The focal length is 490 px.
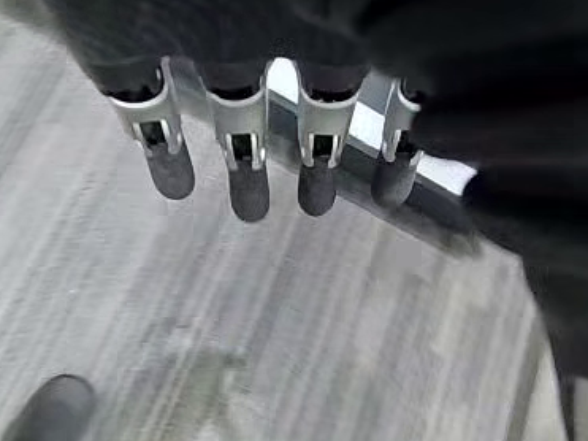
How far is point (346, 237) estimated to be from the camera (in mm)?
609

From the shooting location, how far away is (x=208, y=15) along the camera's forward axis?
8.1 cm

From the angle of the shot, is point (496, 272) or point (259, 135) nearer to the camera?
point (259, 135)

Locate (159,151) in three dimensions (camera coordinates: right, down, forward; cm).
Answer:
(-4.0, -2.0, 15.0)

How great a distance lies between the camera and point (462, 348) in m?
0.609

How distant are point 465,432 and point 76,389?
1.456 ft

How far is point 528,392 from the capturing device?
0.618 metres

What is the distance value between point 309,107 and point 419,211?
518 millimetres

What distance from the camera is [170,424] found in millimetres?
505

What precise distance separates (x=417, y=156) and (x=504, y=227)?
0.100 metres

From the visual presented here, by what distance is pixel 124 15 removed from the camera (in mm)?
82

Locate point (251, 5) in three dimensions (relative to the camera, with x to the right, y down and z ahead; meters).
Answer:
(-0.007, -0.032, 0.079)

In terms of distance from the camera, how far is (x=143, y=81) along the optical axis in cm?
11.6

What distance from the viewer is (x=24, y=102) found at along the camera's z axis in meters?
0.556

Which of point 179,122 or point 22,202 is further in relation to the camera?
point 22,202

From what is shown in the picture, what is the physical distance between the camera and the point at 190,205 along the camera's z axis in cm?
57.3

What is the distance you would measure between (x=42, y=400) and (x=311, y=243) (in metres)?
0.333

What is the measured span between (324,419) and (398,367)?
11.0cm

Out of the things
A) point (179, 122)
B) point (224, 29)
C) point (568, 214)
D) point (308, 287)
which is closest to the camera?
point (568, 214)

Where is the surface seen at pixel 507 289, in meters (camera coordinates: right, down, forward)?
(0.278, 0.091, 0.650)

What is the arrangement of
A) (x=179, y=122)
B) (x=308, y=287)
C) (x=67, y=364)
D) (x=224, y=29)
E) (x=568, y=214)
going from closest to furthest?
(x=568, y=214)
(x=224, y=29)
(x=179, y=122)
(x=67, y=364)
(x=308, y=287)

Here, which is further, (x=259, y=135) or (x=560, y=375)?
(x=259, y=135)

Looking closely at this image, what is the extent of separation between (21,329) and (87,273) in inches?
3.35
